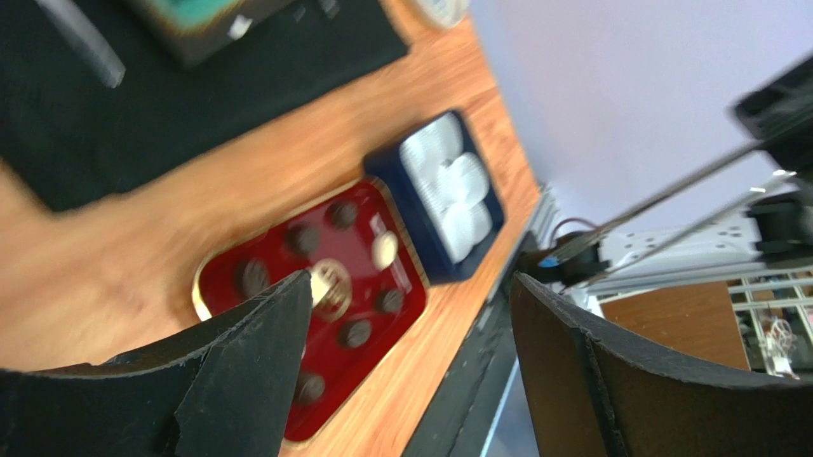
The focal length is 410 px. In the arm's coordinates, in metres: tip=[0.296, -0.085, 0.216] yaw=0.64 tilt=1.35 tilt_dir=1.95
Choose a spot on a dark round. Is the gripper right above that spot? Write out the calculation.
Dark round: at (354, 335)
Where the gripper would land: (175, 330)
Offset right in the picture ≈ 0.152 m
Offset up in the picture ≈ 0.010 m
Picture right, in the arm's axes = (cos(yaw), sin(yaw)) = (cos(0.64), sin(0.64)) = (0.802, 0.597)
Picture up, in the arm's axes = (-sin(yaw), cos(yaw)) = (-0.597, 0.802)
Move = offset right · picture right + offset up · picture up = 0.152 · (0.802, 0.597) + 0.010 · (-0.597, 0.802) = (0.116, 0.099) m
Target = tip + move = (0.296, -0.085) + (0.116, 0.099) = (0.412, 0.014) m
Length of the move = √(0.116² + 0.099²) = 0.153 m
Lined up (within 0.02 m)? 0.153 ≥ 0.02, so no
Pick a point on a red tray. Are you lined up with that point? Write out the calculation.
Red tray: at (337, 362)
Where the gripper would land: (175, 330)
Offset right in the picture ≈ 0.146 m
Offset up in the picture ≈ -0.014 m
Picture right, in the arm's axes = (cos(yaw), sin(yaw)) = (cos(0.64), sin(0.64)) = (0.802, 0.597)
Picture up, in the arm's axes = (-sin(yaw), cos(yaw)) = (-0.597, 0.802)
Move = offset right · picture right + offset up · picture up = 0.146 · (0.802, 0.597) + (-0.014) · (-0.597, 0.802) = (0.125, 0.076) m
Target = tip + move = (0.296, -0.085) + (0.125, 0.076) = (0.421, -0.009) m
Length of the move = √(0.125² + 0.076²) = 0.146 m
Lined up (within 0.02 m)? 0.146 ≥ 0.02, so no
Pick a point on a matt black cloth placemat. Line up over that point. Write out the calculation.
Matt black cloth placemat: at (94, 138)
Where the gripper would land: (175, 330)
Offset right in the picture ≈ -0.077 m
Offset up in the picture ≈ 0.108 m
Picture right, in the arm's axes = (cos(yaw), sin(yaw)) = (cos(0.64), sin(0.64)) = (0.802, 0.597)
Picture up, in the arm's axes = (-sin(yaw), cos(yaw)) = (-0.597, 0.802)
Move = offset right · picture right + offset up · picture up = -0.077 · (0.802, 0.597) + 0.108 · (-0.597, 0.802) = (-0.126, 0.041) m
Target = tip + move = (0.296, -0.085) + (-0.126, 0.041) = (0.170, -0.044) m
Length of the move = √((-0.126)² + 0.041²) = 0.133 m
Lined up before moving (within 0.02 m)? 0.133 ≥ 0.02, so no
